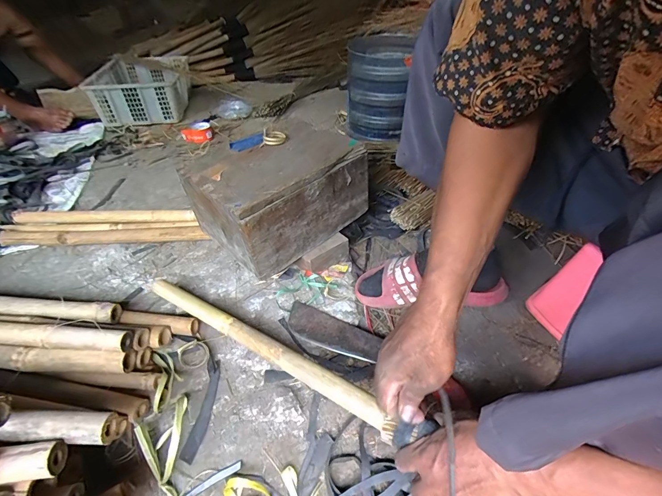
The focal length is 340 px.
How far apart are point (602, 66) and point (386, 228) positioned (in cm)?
55.3

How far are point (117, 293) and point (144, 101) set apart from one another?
85.4 centimetres

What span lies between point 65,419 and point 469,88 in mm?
532

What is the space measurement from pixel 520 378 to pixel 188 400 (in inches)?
20.06

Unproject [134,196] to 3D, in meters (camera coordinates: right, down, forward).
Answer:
(-0.534, -0.140, 0.912)

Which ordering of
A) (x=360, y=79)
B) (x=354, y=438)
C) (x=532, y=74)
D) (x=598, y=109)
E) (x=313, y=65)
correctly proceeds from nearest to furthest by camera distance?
(x=532, y=74), (x=598, y=109), (x=354, y=438), (x=360, y=79), (x=313, y=65)

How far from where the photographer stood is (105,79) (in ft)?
4.05

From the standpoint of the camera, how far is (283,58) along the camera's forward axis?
1.77 metres

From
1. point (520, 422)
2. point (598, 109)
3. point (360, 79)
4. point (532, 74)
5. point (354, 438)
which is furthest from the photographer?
point (360, 79)

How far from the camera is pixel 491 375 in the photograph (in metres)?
0.53

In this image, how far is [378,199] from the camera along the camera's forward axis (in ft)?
2.82

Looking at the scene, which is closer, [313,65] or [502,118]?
[502,118]

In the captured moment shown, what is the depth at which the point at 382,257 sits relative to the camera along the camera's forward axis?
0.75 m

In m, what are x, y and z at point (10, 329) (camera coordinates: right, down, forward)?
(-0.456, 0.116, 0.478)

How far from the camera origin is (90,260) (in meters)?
0.72

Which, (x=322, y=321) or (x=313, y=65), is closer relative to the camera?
(x=322, y=321)

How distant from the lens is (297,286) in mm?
673

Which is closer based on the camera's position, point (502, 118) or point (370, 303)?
point (502, 118)

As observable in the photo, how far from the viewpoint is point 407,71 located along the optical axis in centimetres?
89.4

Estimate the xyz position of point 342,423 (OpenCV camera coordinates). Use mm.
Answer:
(17, 263, 504)

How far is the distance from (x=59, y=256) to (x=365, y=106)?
857 millimetres

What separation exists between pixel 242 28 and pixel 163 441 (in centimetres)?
203.0

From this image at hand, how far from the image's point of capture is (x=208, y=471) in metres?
0.47
